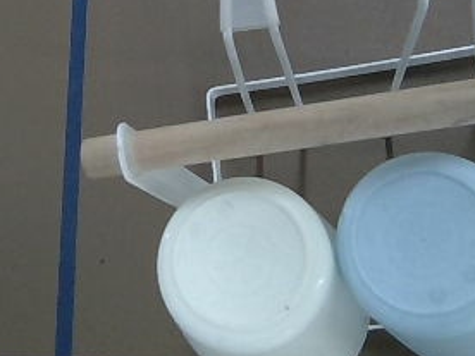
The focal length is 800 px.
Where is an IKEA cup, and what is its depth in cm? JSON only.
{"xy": [255, 293], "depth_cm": 24.5}
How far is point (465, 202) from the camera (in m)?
0.239
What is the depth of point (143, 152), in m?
0.254
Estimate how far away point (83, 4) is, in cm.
47.7
